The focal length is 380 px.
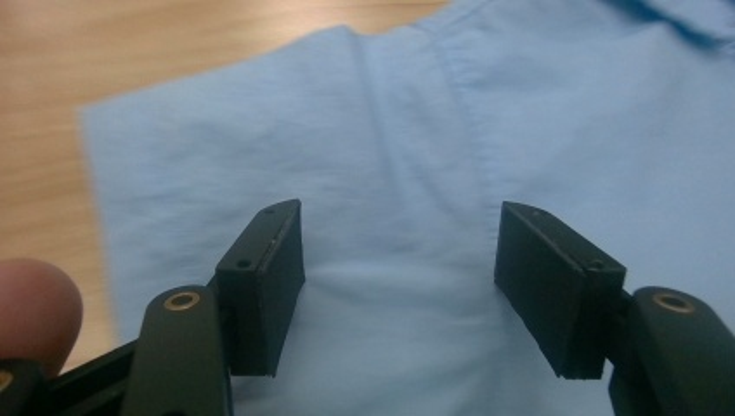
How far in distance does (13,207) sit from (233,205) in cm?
7.6

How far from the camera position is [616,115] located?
170mm

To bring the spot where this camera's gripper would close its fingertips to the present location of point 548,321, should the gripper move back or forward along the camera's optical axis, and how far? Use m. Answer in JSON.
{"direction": "back", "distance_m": 0.032}

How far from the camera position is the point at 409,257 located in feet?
0.454

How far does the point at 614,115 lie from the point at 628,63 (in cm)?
3.8

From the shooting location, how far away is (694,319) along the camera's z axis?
6.2 cm

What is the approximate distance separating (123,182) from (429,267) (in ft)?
0.388

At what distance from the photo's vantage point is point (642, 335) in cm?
6.1

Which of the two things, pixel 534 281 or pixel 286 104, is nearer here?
pixel 534 281

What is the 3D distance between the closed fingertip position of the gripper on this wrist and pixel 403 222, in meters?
0.029

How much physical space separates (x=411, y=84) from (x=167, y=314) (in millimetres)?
138

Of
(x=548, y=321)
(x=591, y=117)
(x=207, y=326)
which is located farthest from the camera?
(x=591, y=117)

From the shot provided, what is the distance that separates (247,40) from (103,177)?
85 millimetres

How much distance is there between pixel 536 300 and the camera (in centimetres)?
8.6

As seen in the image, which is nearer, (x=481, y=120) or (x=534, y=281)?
(x=534, y=281)

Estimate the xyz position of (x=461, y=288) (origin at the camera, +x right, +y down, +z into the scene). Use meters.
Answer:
(0.034, 0.029, 0.135)

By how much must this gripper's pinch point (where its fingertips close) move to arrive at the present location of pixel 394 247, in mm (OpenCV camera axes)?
(0, 7, 26)

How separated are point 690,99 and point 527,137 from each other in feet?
0.294

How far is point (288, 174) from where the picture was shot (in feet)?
0.491

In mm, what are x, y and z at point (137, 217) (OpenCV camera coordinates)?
(-84, 3, 136)

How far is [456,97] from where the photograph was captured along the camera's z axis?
0.165 meters

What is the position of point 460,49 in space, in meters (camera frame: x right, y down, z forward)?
(0.044, -0.076, 0.179)

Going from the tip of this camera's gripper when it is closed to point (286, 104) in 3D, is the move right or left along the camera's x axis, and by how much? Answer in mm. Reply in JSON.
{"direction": "left", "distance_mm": 43}

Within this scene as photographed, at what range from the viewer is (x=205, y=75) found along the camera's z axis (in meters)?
0.161

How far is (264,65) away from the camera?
6.55 inches

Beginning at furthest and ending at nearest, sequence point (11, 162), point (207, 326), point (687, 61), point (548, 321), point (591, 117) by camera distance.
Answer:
point (687, 61) > point (591, 117) > point (11, 162) > point (548, 321) > point (207, 326)

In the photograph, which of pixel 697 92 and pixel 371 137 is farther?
pixel 697 92
